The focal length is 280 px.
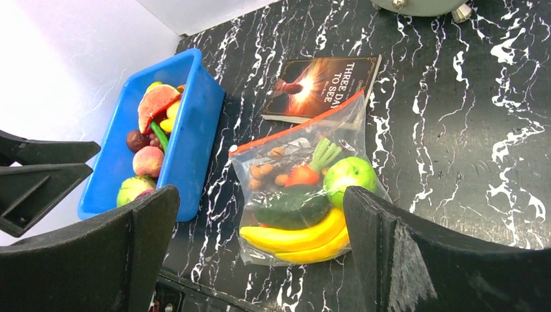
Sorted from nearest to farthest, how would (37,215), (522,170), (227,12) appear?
1. (37,215)
2. (522,170)
3. (227,12)

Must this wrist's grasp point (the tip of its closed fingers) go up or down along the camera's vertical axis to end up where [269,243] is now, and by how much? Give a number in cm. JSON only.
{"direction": "down", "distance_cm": 9.5}

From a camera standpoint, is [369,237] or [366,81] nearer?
[369,237]

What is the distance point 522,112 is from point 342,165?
0.236m

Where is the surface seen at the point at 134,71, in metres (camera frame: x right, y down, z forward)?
(-0.439, -0.270, 0.867)

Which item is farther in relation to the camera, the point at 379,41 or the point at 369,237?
the point at 379,41

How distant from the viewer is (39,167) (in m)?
0.265

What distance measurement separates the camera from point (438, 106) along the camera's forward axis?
41.0cm

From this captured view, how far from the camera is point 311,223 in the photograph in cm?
36.5

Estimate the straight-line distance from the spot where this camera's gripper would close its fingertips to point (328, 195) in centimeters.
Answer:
22.7

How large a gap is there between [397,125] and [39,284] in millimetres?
451

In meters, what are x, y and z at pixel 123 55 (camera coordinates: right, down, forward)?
(-0.457, -0.311, 0.839)

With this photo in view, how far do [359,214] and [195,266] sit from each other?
511mm

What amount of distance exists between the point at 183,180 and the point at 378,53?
439mm

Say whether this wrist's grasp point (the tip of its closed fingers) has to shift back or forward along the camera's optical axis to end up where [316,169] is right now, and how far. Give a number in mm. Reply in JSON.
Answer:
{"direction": "forward", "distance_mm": 249}

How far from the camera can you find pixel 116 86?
0.825 meters

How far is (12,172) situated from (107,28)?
2.341 feet

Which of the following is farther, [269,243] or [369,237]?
[269,243]

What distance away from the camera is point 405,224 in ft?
0.293

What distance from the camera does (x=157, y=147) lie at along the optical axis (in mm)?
714

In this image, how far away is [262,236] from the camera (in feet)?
1.241

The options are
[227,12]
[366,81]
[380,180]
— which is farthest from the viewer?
[227,12]

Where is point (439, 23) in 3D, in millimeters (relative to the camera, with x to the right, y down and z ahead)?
(268, -222, 456)

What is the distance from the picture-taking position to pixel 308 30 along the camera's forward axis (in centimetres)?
62.4

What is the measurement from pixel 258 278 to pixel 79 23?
0.802 meters

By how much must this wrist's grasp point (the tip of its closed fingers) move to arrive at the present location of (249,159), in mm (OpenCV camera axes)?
(-36, -16, 325)

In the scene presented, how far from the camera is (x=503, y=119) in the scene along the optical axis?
0.358m
